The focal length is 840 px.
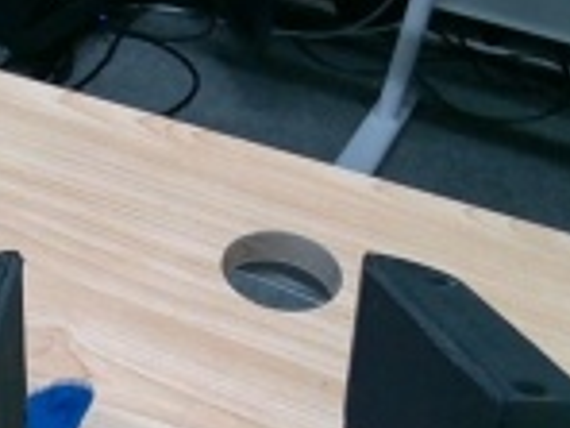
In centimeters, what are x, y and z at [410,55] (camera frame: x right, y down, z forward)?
(21.2, -27.8, 159.7)

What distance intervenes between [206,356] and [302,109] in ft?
4.731

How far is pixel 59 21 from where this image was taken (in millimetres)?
1642

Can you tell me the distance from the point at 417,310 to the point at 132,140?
1.097 feet

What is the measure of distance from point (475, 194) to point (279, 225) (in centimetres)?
125.2

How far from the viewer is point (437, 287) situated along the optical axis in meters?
0.101

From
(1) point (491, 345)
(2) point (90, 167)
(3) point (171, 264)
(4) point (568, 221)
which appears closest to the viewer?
(1) point (491, 345)

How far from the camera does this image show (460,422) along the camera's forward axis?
83mm

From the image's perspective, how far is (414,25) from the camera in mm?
1559

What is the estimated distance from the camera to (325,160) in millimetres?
1598

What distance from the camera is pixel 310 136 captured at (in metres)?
1.646

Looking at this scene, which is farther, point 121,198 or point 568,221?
point 568,221

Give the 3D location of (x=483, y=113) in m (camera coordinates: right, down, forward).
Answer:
(0.385, -0.196, 1.818)

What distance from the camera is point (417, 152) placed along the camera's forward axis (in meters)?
1.662

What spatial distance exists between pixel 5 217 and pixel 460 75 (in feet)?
5.510

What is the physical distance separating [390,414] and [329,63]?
183.2 centimetres

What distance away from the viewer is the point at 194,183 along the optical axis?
0.393 meters

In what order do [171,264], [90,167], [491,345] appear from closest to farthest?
[491,345]
[171,264]
[90,167]

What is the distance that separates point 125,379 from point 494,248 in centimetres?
17.9

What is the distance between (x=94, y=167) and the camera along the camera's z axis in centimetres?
39.1

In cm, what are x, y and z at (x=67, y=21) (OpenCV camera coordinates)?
(-43.8, -38.7, 166.8)

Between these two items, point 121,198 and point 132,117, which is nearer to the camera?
point 121,198
